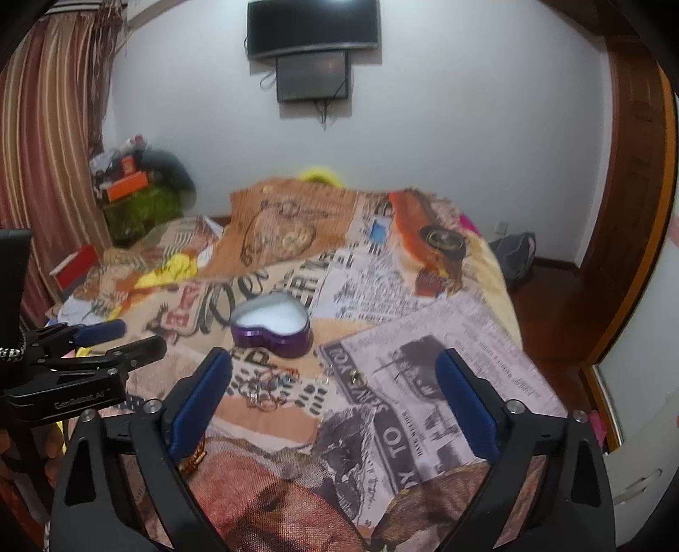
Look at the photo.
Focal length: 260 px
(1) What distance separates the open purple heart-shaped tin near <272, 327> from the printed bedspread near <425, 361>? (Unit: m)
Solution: Approx. 0.186 m
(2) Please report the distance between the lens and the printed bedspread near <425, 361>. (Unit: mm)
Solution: Approx. 277 mm
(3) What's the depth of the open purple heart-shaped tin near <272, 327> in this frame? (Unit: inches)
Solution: Approx. 12.2 in
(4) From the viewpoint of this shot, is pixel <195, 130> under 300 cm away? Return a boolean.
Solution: True
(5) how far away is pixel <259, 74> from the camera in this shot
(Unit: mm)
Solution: Approx. 1126 mm
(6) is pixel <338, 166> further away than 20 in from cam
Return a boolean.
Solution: True
